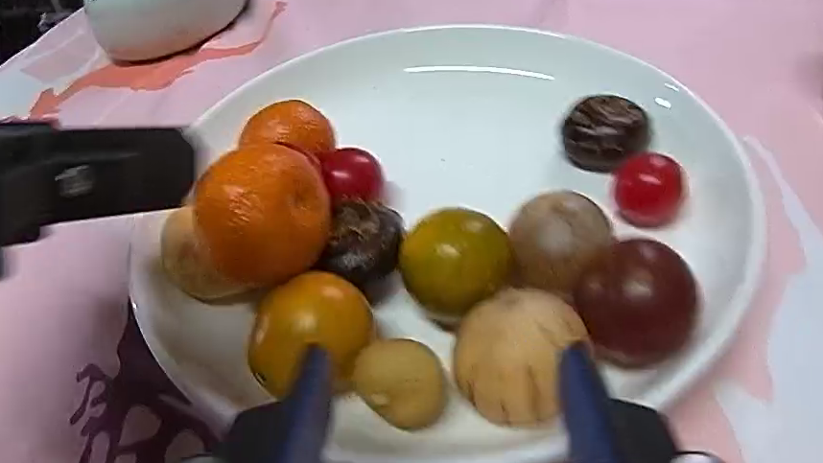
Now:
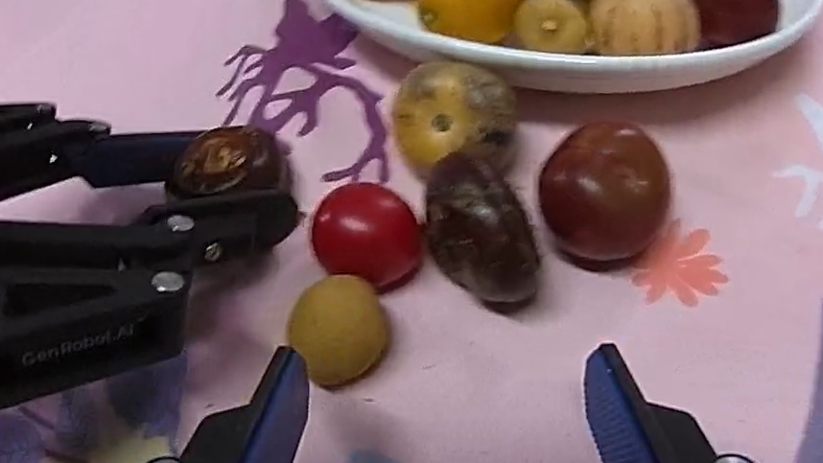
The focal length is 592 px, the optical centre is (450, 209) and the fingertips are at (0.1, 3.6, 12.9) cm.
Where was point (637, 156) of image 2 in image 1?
out of view
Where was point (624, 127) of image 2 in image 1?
out of view
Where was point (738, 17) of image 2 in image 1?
[641, 334]
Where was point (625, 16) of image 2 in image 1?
[491, 378]
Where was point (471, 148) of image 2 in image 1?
out of view
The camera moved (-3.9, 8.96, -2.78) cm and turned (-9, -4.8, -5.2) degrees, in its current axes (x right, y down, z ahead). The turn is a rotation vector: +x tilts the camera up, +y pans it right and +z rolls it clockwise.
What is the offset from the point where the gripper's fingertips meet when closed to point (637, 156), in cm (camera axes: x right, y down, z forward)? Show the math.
Same point in image 1: out of view, so can't triangulate
Estimated depth ≈ 15.6 cm
Right of the camera ≈ 5.1 cm
Down from the camera ≈ -1.4 cm
Offset = (right, down, depth) - fingertips = (5.1, -1.4, 15.6) - (0.1, 3.6, 12.9) = (5.0, -5.0, 2.7) cm
Is that point where the fingertips would close? no
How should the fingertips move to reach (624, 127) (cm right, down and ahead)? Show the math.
Same point in image 1: out of view, so can't triangulate
Estimated depth ≈ 16.3 cm
Right of the camera ≈ 5.0 cm
Down from the camera ≈ -2.4 cm
Offset = (right, down, depth) - fingertips = (5.0, -2.4, 16.3) - (0.1, 3.6, 12.9) = (4.9, -6.0, 3.4) cm
Is that point where the fingertips would close? no
